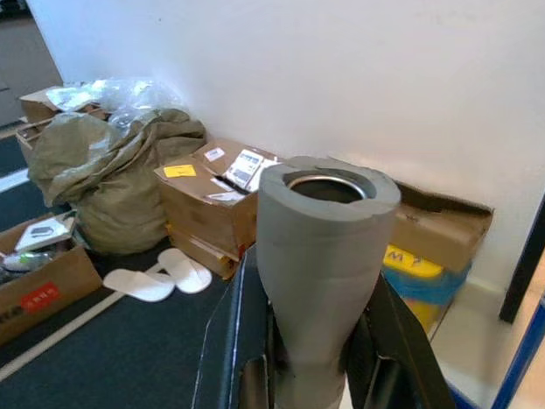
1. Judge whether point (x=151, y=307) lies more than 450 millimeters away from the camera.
Yes
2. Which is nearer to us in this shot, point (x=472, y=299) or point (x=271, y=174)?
Point (x=271, y=174)
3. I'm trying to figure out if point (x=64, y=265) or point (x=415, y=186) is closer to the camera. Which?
Point (x=415, y=186)
